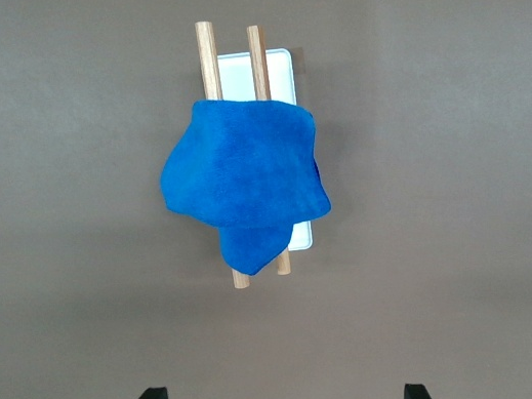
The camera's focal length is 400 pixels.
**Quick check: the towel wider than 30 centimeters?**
Nope.

